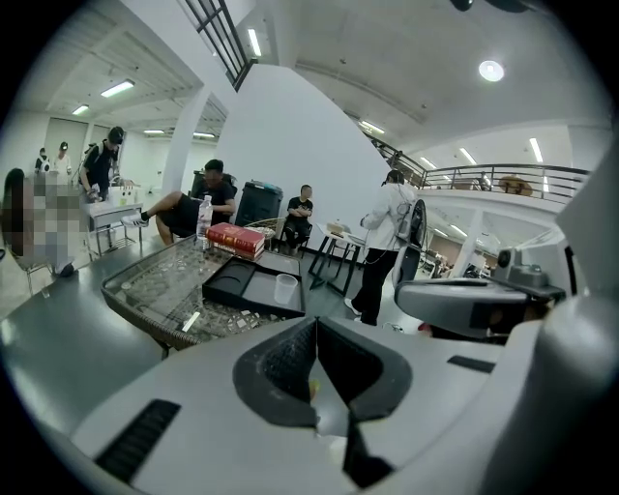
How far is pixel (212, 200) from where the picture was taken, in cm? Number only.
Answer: 132.0
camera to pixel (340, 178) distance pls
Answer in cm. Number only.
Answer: 266.5
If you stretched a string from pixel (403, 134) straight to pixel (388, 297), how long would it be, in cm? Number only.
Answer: 623.1
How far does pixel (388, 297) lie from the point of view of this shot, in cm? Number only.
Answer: 216.2
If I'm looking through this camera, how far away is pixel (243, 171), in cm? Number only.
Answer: 243.2
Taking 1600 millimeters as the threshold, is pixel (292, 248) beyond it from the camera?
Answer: Yes.
